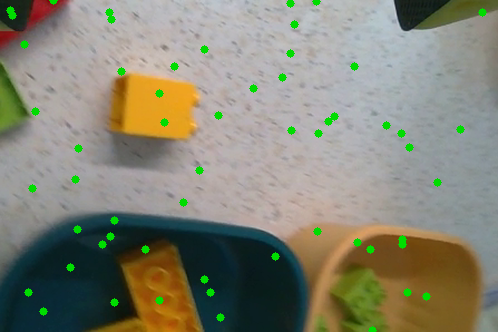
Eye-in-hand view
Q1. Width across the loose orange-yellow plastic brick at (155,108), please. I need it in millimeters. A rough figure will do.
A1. The loose orange-yellow plastic brick at (155,108): about 31 millimeters.

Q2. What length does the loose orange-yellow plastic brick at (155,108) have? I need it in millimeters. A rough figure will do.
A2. Around 45 millimeters long.

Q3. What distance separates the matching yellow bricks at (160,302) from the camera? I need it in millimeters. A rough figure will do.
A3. I'd say 251 millimeters.

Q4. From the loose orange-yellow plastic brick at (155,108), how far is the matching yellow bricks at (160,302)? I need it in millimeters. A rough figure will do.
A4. About 111 millimeters.

